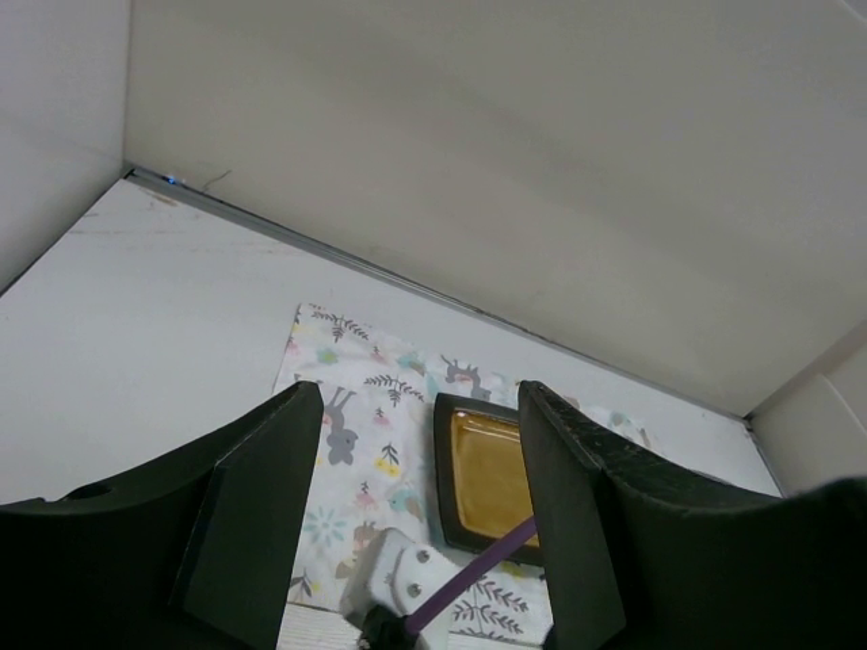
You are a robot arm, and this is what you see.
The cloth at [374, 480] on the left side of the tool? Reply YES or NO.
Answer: YES.
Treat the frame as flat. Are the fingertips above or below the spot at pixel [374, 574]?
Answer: Above.
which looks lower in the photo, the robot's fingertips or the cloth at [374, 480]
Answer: The cloth at [374, 480].
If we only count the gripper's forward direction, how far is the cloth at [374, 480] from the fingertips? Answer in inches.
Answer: 5.4 inches.
